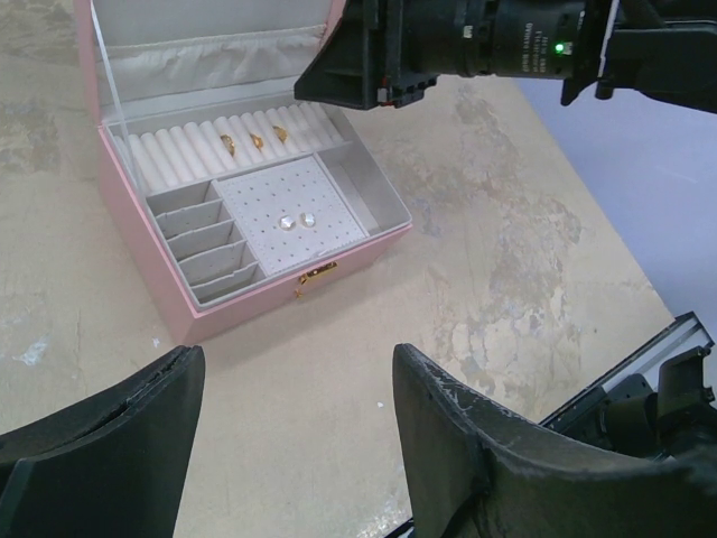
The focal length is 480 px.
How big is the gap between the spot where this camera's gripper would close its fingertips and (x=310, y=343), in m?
0.306

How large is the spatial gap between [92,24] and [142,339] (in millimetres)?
230

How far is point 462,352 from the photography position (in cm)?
52.8

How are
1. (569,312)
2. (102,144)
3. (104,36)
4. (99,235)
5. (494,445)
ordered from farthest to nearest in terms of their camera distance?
(569,312) → (99,235) → (102,144) → (104,36) → (494,445)

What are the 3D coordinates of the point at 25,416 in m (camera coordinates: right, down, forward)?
(-0.236, 0.104, 0.320)

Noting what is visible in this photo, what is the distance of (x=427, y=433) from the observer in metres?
0.104

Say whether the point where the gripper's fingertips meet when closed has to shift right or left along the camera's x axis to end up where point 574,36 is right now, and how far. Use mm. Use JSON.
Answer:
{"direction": "right", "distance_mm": 137}

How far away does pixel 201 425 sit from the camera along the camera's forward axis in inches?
14.68

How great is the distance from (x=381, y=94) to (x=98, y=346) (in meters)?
0.286

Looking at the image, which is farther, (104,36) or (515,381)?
(515,381)

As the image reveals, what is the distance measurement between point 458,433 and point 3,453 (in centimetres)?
6.9

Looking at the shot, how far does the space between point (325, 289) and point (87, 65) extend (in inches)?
10.87

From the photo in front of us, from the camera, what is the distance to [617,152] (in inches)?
30.18

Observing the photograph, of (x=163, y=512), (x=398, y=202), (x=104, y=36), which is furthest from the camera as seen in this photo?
(x=398, y=202)

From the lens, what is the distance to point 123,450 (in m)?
0.084

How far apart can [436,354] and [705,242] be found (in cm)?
47.3

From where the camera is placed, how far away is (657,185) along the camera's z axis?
0.740 metres

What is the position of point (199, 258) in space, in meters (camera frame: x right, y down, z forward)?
(-0.118, -0.008, 0.350)

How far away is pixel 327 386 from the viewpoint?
43.9 cm

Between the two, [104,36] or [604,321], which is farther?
[604,321]

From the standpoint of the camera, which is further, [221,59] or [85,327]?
[221,59]

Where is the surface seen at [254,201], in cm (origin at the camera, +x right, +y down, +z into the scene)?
(-8.7, -5.7, 39.8)

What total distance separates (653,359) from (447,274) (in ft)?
1.088

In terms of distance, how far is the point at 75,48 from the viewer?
46.6cm

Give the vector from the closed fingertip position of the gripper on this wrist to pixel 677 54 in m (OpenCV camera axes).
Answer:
(0.178, -0.134, 0.105)

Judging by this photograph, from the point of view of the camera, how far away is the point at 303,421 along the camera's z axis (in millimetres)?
414

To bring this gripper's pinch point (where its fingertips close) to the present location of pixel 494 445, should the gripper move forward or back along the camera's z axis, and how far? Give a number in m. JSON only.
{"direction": "back", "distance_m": 0.074}
